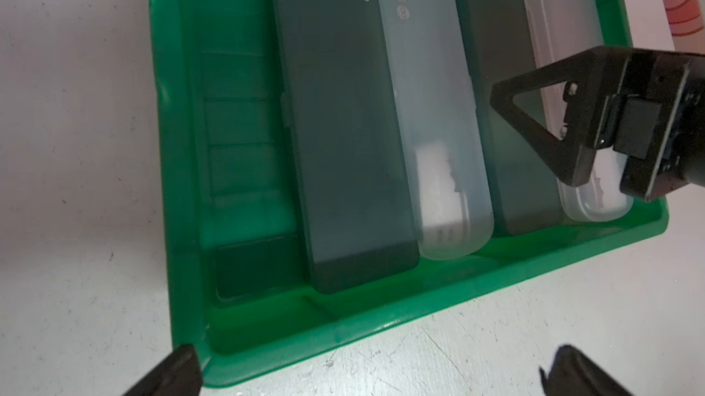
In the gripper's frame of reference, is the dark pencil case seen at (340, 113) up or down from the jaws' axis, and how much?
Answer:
15 mm up.
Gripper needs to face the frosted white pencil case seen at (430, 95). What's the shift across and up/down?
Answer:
41 mm right, 12 mm up.
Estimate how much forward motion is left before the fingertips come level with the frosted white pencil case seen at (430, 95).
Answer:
About 184 mm.
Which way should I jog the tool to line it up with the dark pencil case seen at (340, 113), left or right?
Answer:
Left.
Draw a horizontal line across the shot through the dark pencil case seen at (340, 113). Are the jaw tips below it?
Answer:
Yes.
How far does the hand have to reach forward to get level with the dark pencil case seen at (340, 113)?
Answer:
About 141 mm.
